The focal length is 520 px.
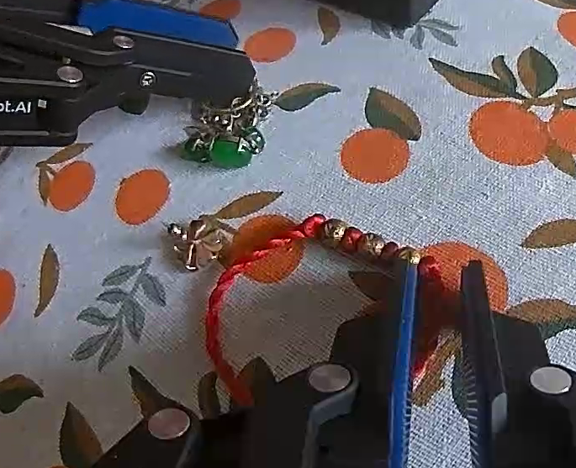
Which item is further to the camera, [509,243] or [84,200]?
[84,200]

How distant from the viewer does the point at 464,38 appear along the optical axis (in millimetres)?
173

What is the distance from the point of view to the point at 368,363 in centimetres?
8.7

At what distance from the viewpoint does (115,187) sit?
17.2cm

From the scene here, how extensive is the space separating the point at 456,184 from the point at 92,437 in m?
0.128

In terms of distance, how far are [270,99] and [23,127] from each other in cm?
9.2

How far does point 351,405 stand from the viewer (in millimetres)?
80

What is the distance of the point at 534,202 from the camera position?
0.439 ft

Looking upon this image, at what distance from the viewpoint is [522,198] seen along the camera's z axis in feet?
0.443

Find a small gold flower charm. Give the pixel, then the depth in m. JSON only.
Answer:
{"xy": [198, 238], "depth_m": 0.151}

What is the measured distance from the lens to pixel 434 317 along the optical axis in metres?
0.125

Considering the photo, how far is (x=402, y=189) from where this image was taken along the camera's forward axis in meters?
0.146

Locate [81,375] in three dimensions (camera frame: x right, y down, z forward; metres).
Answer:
(-0.062, 0.042, 0.140)

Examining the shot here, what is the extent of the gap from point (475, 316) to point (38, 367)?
128mm

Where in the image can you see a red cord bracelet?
(307, 250)

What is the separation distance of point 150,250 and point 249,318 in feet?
0.131

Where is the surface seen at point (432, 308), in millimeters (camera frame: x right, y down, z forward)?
(36, 19, 127)

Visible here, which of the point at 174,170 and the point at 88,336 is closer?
the point at 88,336

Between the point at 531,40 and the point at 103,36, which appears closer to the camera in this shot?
the point at 103,36
